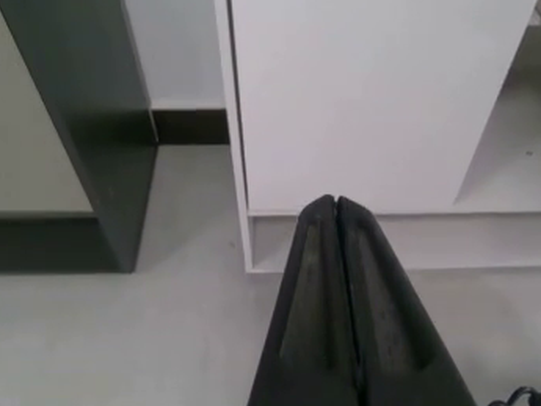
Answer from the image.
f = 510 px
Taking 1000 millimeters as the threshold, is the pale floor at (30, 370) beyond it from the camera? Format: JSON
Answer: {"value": false}
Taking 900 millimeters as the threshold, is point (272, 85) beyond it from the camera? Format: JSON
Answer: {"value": false}
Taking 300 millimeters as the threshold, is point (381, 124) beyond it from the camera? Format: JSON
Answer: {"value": true}
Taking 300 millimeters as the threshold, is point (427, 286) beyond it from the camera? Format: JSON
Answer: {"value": true}
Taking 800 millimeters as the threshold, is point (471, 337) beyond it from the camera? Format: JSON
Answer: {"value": false}
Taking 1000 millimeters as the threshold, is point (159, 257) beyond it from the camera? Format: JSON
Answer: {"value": false}
